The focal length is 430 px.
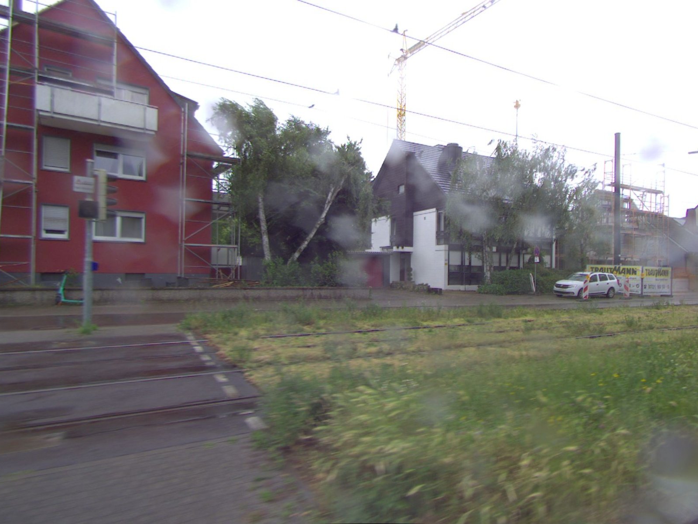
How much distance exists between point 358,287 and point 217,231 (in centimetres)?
3512

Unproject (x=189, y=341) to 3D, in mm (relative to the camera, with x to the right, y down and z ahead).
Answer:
(-3771, 1824, 10509)

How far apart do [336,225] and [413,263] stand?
42.8 feet

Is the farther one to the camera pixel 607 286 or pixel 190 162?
pixel 607 286

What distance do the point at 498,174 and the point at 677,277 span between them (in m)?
22.6

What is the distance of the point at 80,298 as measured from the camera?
1622 centimetres

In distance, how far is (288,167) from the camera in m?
21.5

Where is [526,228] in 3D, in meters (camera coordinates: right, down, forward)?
(12.44, -2.23, 29.28)

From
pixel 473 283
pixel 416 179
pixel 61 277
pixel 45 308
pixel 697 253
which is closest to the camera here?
pixel 45 308

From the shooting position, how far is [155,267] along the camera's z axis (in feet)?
66.8

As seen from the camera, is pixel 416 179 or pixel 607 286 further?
pixel 416 179

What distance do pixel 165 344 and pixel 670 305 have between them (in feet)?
72.8

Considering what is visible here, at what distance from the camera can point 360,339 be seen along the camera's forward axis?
28.5 feet

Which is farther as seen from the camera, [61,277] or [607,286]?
[607,286]

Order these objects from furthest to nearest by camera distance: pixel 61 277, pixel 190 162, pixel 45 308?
1. pixel 190 162
2. pixel 61 277
3. pixel 45 308

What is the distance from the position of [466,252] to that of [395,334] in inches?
953

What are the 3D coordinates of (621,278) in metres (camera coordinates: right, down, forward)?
(16.64, 0.99, 25.13)

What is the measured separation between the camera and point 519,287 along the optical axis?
26.4 m

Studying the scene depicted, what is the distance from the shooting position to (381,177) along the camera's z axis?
3705cm

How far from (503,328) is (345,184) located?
13.0 m

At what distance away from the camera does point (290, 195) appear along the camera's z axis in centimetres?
2508

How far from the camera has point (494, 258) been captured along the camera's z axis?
3239 cm

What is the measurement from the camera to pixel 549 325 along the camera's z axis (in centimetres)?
1052
